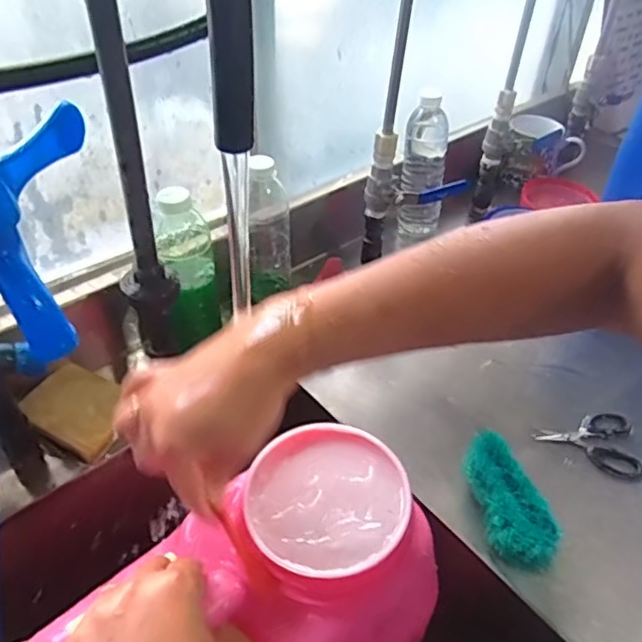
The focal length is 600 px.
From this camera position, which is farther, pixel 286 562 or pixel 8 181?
pixel 286 562

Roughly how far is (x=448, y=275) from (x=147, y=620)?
241mm

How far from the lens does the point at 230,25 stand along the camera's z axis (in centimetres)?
26.4

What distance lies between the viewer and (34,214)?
27.03 inches

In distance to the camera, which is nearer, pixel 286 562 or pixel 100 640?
pixel 100 640

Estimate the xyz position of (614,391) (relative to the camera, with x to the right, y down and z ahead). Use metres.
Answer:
(0.332, 0.078, 0.668)

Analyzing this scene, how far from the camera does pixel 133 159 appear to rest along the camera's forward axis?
48.0 cm

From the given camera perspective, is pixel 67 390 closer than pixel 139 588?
No

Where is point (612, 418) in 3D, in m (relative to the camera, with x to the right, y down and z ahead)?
(0.320, 0.105, 0.651)

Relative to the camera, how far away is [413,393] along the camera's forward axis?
2.134 feet

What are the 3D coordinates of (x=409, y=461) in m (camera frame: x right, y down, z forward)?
(0.091, 0.141, 0.618)

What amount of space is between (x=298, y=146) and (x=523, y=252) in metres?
0.563

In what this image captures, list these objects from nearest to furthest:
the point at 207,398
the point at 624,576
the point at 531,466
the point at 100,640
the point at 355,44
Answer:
the point at 100,640 < the point at 207,398 < the point at 624,576 < the point at 531,466 < the point at 355,44

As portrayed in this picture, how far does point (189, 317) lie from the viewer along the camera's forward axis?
628mm

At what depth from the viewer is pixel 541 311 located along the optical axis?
34.1 cm

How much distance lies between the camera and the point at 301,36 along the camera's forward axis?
0.735 metres

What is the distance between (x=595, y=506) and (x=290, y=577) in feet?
1.143

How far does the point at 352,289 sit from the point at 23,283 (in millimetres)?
172

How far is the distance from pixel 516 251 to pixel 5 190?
25.5 cm

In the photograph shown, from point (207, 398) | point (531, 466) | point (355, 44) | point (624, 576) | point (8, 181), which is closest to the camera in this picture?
point (8, 181)

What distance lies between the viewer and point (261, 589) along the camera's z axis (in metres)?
0.390

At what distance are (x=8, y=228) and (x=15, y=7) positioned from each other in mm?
421

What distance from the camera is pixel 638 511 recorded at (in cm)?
58.1
